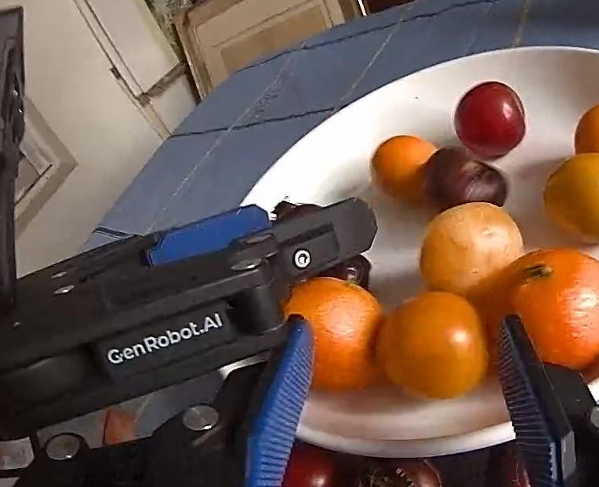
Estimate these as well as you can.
Q1. I'm checking: the orange fruit seen at (431, 343) further than 0.085 m from the camera?
(A) No
(B) Yes
A1. B

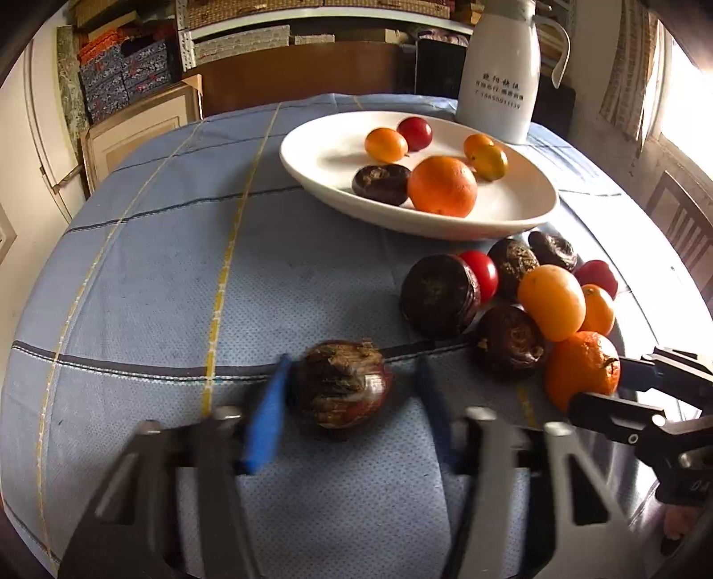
Q2. I'm checking: the spot at pixel (452, 329) further than 0.07 m from the camera?
(A) No
(B) Yes
A2. B

